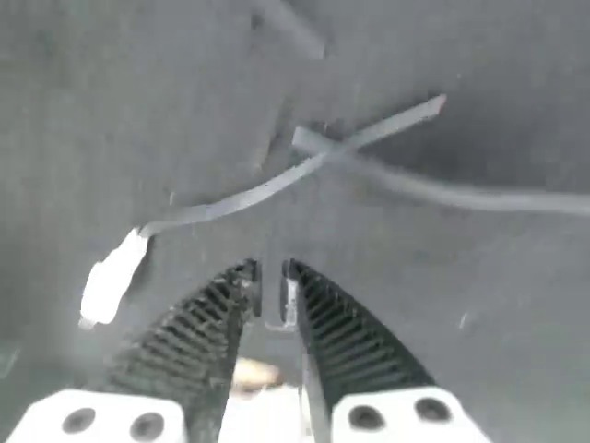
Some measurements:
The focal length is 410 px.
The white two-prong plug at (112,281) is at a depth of 20.6 centimeters.
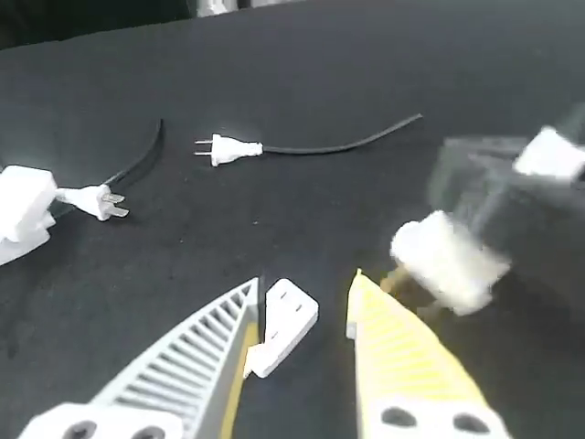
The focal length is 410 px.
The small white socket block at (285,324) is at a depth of 21.2 centimeters.
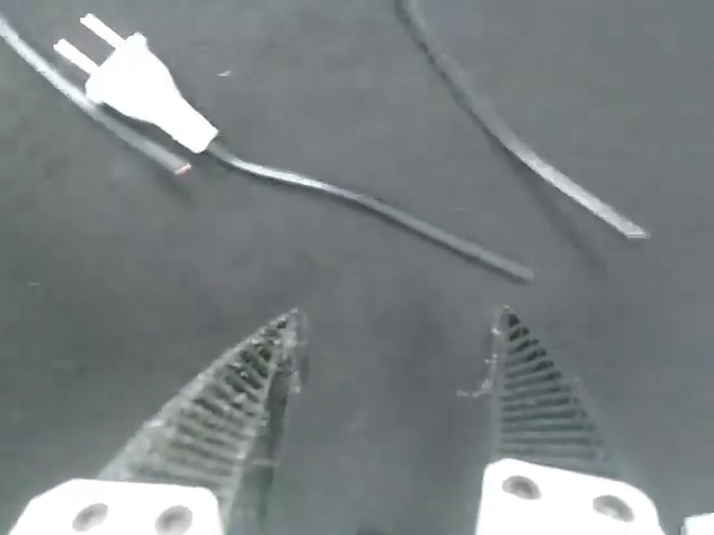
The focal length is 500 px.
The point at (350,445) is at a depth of 19.0 centimeters.
